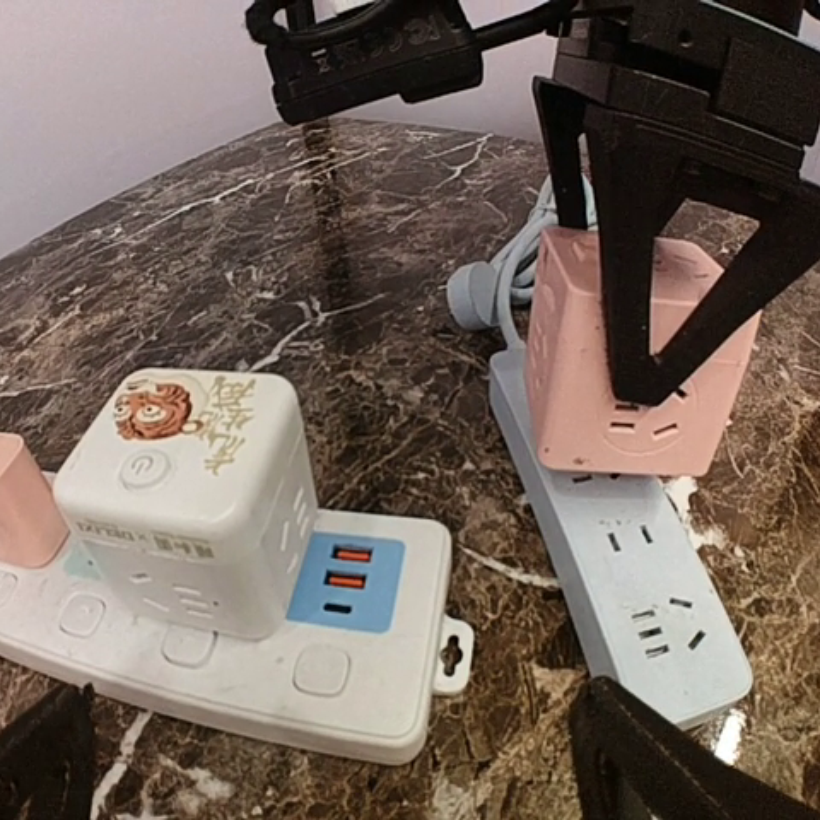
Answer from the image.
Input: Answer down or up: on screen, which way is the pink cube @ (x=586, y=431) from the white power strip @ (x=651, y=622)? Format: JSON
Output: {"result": "up"}
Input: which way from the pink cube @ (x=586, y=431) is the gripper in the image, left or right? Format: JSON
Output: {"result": "left"}
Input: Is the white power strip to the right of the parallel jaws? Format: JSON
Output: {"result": true}
